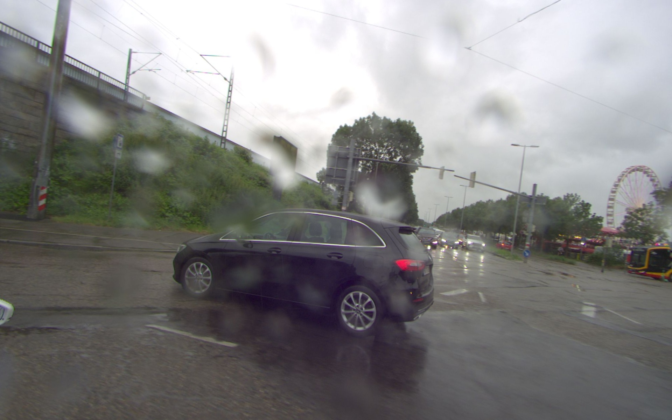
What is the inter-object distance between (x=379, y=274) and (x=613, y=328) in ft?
18.4

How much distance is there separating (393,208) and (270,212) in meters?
57.1

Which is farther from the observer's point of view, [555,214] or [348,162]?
[555,214]

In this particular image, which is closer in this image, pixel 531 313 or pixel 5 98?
pixel 531 313

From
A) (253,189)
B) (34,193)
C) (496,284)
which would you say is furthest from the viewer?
(253,189)

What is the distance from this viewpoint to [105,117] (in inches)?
763

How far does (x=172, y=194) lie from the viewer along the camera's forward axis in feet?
57.1

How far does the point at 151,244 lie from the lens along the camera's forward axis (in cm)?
1129

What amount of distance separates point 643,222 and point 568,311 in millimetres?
46255

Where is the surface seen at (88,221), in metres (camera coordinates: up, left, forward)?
(-0.08, 9.50, 13.14)

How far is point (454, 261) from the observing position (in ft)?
62.3

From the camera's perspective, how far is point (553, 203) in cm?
4907

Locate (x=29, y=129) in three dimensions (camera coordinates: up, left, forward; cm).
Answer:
(395, 1401, 1574)

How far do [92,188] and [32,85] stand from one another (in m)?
5.29

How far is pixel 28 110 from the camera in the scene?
1555cm

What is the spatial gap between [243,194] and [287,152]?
6.65m

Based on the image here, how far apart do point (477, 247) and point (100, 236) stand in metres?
33.1

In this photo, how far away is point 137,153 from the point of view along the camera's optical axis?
17.2 metres

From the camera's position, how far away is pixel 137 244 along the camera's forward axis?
1097cm

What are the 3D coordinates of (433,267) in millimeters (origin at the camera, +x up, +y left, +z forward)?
(-578, -1198, 4337)

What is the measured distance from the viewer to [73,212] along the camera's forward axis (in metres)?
13.9

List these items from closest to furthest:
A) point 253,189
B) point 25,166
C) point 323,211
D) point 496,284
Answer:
point 496,284
point 25,166
point 253,189
point 323,211
